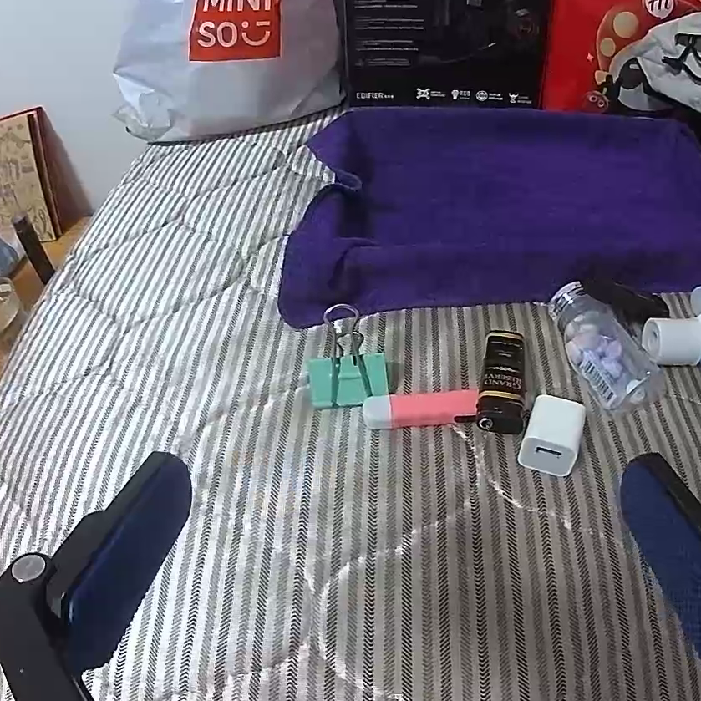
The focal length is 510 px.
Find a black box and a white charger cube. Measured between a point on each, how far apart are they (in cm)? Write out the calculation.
Black box: at (449, 6), depth ≈ 44.8 cm
White charger cube: at (551, 434), depth ≈ 22.8 cm
Offset in the image plane ≈ 36.1 cm
Depth offset = 44.8 - 22.8 = 22.0 cm
Distance = √(offset in the image plane² + depth offset²) = √(36.1² + 22.0²) = 42.3 cm
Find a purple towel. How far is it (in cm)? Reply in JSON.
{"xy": [532, 205], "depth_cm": 39.2}
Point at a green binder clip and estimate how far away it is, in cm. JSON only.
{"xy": [347, 373], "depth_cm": 26.9}
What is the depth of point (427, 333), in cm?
30.7
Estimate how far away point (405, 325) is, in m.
0.31
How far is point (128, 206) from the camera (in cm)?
41.2
